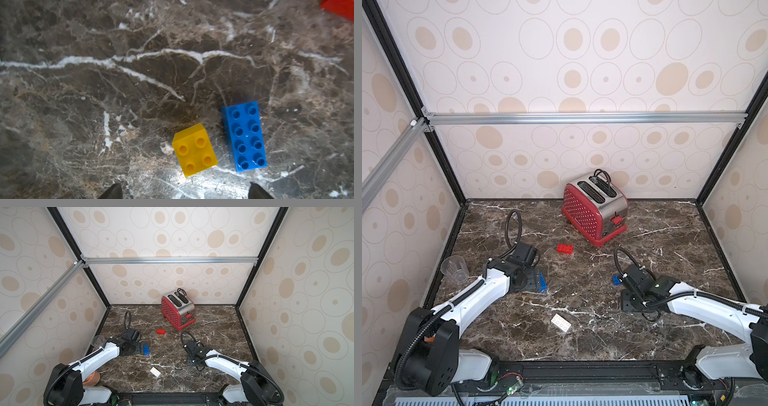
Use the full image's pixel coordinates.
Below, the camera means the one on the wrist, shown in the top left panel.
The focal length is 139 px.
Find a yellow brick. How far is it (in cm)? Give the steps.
Pixel: (194, 152)
Opposite edges: (177, 156), (210, 143)
Span in the image = √((210 − 177)² + (156 − 143)²) = 35 px
Actual span ≈ 3.2 cm
Distance = focal length × actual span ÷ span in the image = 139 × 3.2 ÷ 35 = 12.7 cm
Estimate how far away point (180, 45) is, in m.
0.151
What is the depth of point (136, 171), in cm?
16.1
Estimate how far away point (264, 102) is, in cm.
15.5
